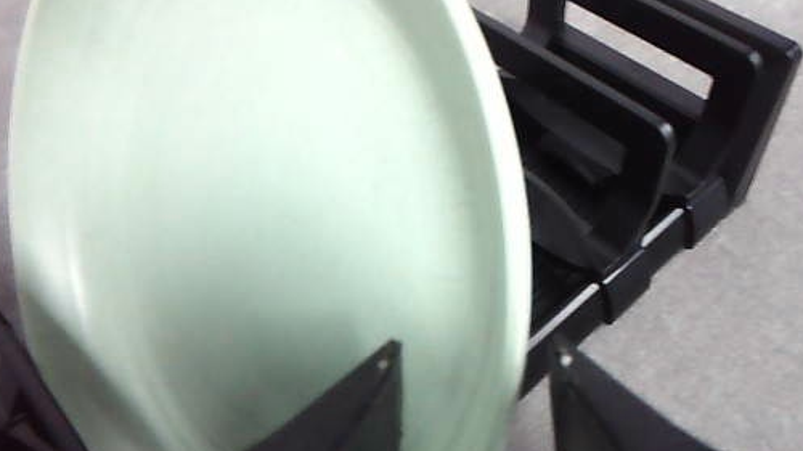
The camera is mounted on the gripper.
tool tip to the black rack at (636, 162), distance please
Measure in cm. approx. 13.5 cm
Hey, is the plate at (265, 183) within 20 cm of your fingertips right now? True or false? true
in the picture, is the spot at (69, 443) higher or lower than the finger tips lower
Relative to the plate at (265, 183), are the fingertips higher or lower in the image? lower
